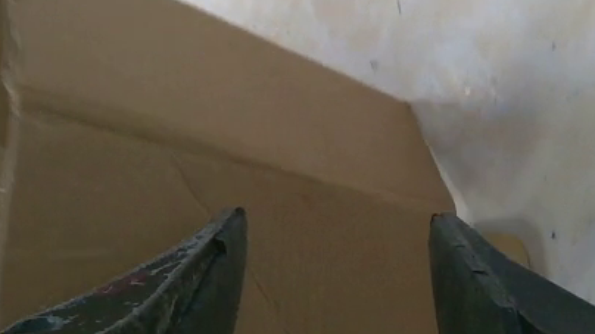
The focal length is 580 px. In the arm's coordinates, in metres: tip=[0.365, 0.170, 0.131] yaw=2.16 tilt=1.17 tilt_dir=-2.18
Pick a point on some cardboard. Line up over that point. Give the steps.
Cardboard: pixel (121, 115)
Going straight down, the gripper lands at: (517, 234)
Error right in the image ~ -0.033 m
Error up in the image ~ 0.027 m
Image right, in the arm's axes = (cos(yaw), sin(yaw)) = (cos(2.16), sin(2.16)) = (-0.556, 0.831)
Image up, in the arm's axes = (-sin(yaw), cos(yaw)) = (-0.831, -0.556)
Move = error right * image right + error up * image up = -0.033 * (-0.556, 0.831) + 0.027 * (-0.831, -0.556) = (-0.004, -0.042) m
New position = tip + move = (0.365, 0.170) + (-0.004, -0.042) = (0.361, 0.128) m
Distance to move = sqrt((-0.004)**2 + (-0.042)**2) = 0.042 m
Lined up already (within 0.02 m)? 0.042 >= 0.02, so no
